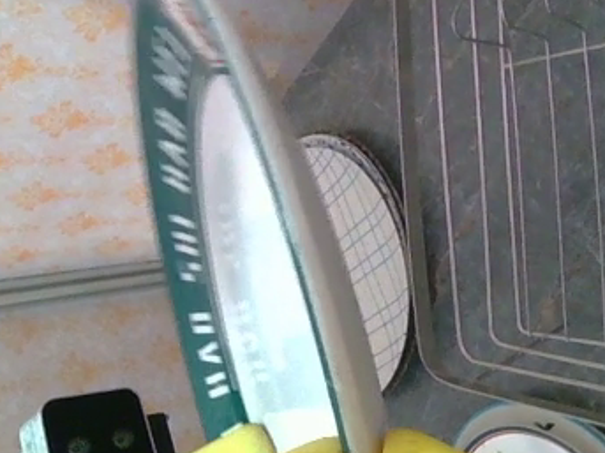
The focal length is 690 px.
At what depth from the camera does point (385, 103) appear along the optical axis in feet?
2.05

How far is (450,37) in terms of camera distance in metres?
0.55

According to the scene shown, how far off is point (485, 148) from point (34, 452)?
0.39m

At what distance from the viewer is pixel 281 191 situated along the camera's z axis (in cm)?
9.7

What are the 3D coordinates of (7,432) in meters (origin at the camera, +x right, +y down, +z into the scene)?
(-0.354, 0.250, 0.882)

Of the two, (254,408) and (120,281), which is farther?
(120,281)

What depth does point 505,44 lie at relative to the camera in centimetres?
49.9

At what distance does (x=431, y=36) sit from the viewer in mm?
570

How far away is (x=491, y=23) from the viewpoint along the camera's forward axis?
0.52m

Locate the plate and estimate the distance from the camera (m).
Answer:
(224, 233), 0.212 m

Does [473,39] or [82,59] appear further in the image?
[82,59]

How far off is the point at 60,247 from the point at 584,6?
2.320ft

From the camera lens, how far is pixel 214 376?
241 millimetres

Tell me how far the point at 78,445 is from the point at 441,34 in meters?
0.42

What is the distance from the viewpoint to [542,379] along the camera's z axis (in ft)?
1.67

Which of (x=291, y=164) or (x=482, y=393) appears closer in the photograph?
(x=291, y=164)

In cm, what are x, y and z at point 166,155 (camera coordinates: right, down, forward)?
(-4.2, -2.2, 22.2)

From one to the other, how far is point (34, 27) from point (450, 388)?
453 mm
